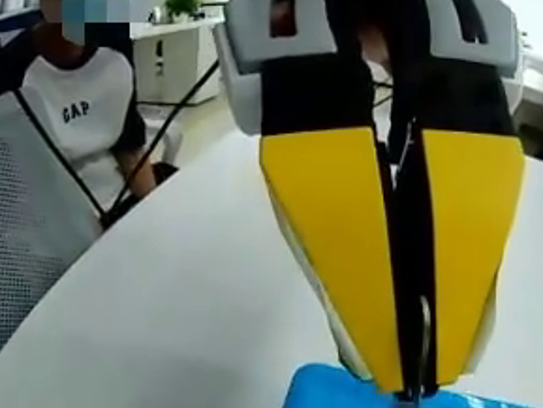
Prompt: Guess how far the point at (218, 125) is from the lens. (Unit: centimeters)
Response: Approx. 287 centimeters.

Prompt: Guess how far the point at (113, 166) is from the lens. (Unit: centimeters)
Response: Approx. 85 centimeters.

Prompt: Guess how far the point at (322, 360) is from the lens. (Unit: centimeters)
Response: Approx. 23 centimeters.

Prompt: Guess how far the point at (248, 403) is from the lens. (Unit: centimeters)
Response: Approx. 20 centimeters.

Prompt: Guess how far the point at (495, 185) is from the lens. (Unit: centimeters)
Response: Approx. 6 centimeters.

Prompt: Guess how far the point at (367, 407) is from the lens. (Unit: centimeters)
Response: Approx. 16 centimeters.

